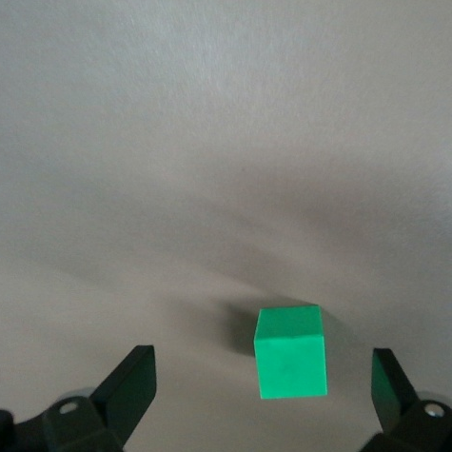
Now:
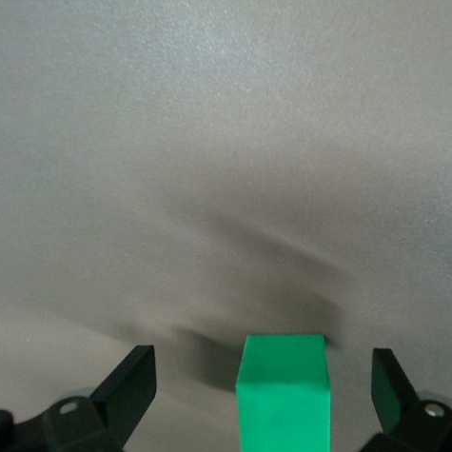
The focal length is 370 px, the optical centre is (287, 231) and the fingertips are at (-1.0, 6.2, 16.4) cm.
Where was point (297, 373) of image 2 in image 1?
[299, 332]
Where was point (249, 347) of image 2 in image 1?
[262, 317]
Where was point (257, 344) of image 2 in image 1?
[269, 315]
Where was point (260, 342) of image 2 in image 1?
[271, 313]
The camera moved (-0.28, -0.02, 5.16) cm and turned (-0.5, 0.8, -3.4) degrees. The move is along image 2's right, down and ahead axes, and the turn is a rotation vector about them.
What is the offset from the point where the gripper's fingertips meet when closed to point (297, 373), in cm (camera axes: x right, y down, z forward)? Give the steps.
Same point in image 1: (299, 332)
Lens distortion: small
With the camera's turn undone = (299, 332) rotated by (0.5, -0.8, 3.4) degrees = (288, 329)
Shift in y = 329 - 373 = -44 px
Pixels from centre = 329 - 231 = 98 px
Depth = (focal length * move down - pixels from centre * move ahead) / shift = (370 * (-0.02) - 98 * 5.16) / (-44) = (-7.4 - 505.68) / (-44) = -513.08 / (-44) = 11.7 cm
Right of the camera = (x - centre x) * depth / focal length = (297 - 287) * 11.7 / 370 = 0.3 cm
Down from the camera = (y - centre y) * depth / focal length = (373 - 231) * 11.7 / 370 = 4.5 cm
Offset = (right, down, depth) - fingertips = (0.3, 4.5, 11.7) - (-1.0, 6.2, 16.4) = (1.3, -1.7, -4.7) cm
If I closed now, would that point be between the fingertips? no
